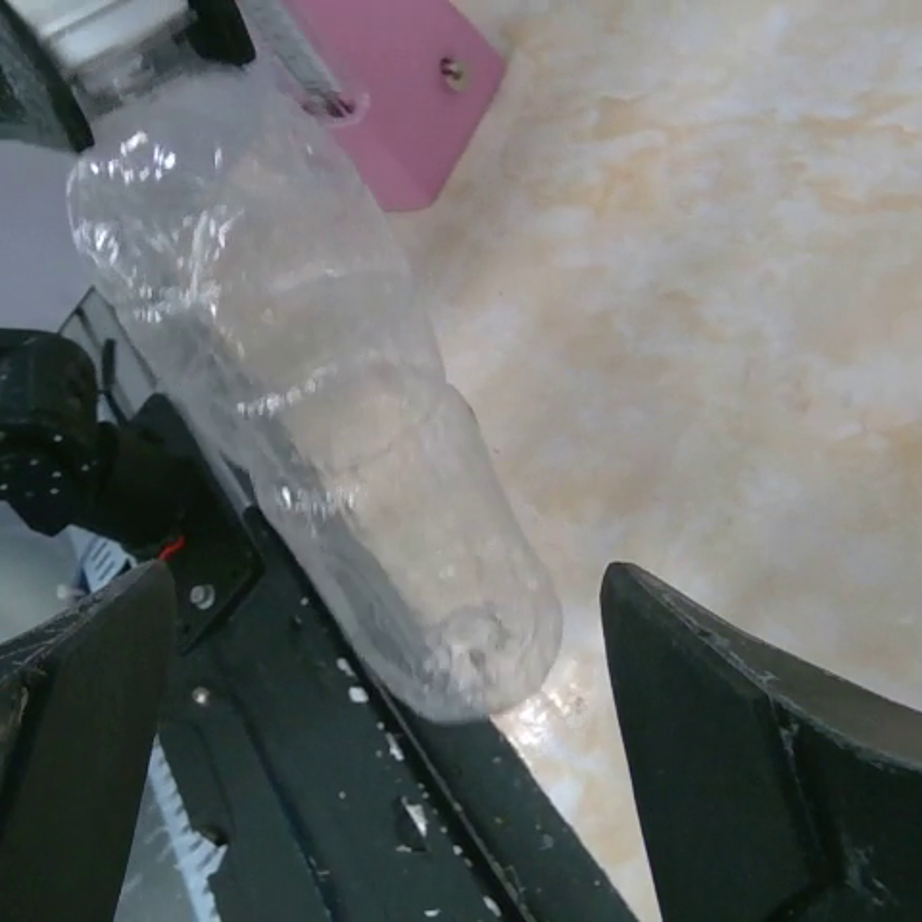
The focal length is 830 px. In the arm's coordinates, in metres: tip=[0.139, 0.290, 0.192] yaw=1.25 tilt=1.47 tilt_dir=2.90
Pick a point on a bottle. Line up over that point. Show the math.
Bottle: at (233, 239)
Spot straight below the gripper: (716, 768)
Offset right in the image ~ -0.011 m
Offset up in the image ~ 0.063 m
Image right, in the arm's axes = (cos(yaw), sin(yaw)) = (cos(1.25), sin(1.25)) = (0.315, 0.949)
Image up, in the arm's axes = (-sin(yaw), cos(yaw)) = (-0.949, 0.315)
Move = offset right * image right + offset up * image up = -0.011 * (0.315, 0.949) + 0.063 * (-0.949, 0.315) = (-0.063, 0.009) m
Goal = tip + move = (0.139, 0.290) + (-0.063, 0.009) = (0.076, 0.299) m
Length of the move = sqrt((-0.063)**2 + 0.009**2) = 0.064 m
Lined up before moving (within 0.02 m)? 0.064 >= 0.02, so no
